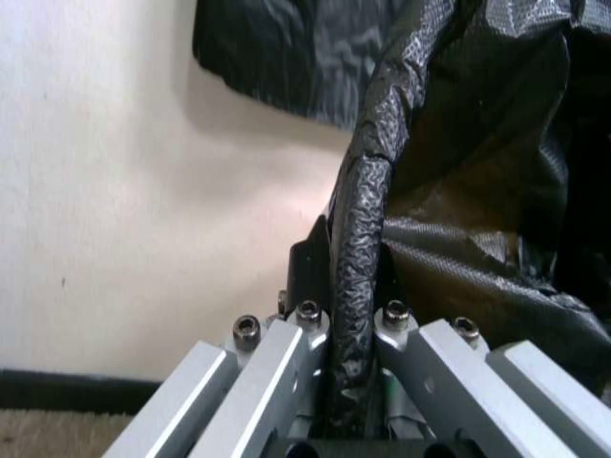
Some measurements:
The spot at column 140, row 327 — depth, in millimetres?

Roughly 382mm

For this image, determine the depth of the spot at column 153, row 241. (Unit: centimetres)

Roughly 34.1cm

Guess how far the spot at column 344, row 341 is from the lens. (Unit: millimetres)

Roughly 97mm

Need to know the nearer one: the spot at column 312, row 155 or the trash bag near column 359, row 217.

The trash bag near column 359, row 217

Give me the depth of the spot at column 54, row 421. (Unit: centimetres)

Roughly 38.9cm

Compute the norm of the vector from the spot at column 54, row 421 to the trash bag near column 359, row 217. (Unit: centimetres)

Roughly 47.9cm

